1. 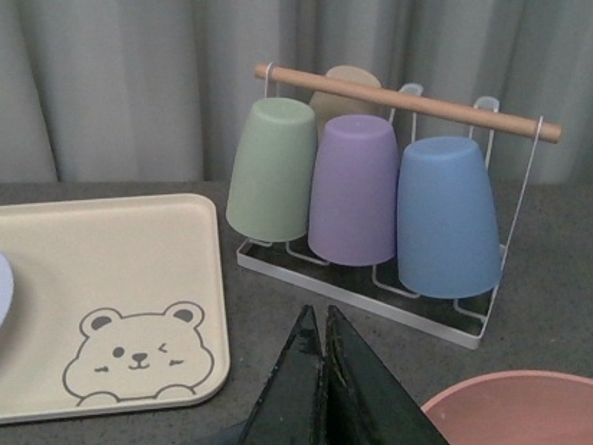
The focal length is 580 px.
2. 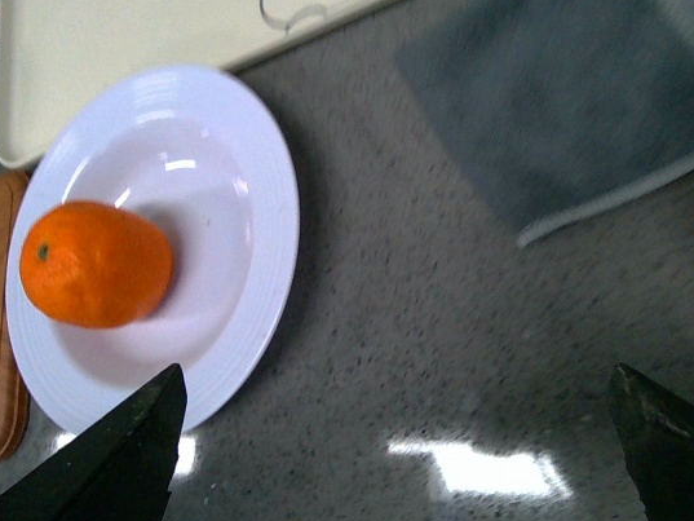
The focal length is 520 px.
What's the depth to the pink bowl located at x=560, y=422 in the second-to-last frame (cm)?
Approximately 33.9 centimetres.
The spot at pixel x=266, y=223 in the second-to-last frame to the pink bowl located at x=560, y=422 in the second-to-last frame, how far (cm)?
approx 25.4 centimetres
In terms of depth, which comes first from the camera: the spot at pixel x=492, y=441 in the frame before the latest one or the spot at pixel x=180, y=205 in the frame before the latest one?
Should be the spot at pixel x=492, y=441 in the frame before the latest one.
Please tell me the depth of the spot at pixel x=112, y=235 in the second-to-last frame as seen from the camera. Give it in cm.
It's 58.6 centimetres away.
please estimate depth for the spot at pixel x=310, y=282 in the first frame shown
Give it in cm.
Close to 52.7 centimetres.
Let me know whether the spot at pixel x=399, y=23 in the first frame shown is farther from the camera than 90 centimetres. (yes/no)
no
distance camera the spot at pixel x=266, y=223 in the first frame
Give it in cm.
The spot at pixel x=266, y=223 in the first frame sits about 48.5 centimetres away.
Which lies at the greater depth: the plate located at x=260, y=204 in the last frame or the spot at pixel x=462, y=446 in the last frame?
The plate located at x=260, y=204 in the last frame is the more distant one.
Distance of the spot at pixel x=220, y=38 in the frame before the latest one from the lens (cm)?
Looks like 60.8 centimetres.
